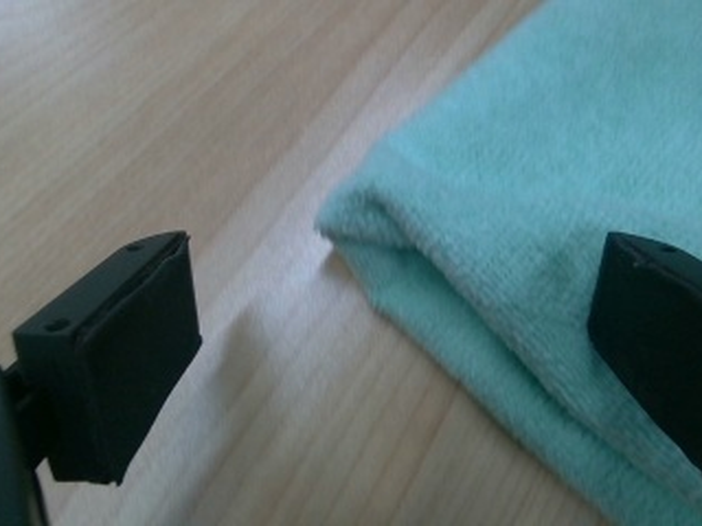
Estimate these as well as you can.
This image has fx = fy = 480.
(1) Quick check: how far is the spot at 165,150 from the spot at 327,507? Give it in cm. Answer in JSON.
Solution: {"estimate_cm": 10.6}
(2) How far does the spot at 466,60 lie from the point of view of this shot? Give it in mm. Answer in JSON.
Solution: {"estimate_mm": 150}
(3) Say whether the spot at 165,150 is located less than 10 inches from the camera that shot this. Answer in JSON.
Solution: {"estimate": true}
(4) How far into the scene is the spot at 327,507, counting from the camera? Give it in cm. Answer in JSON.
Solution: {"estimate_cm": 10.9}
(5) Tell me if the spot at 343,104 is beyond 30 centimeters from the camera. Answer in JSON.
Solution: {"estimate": false}
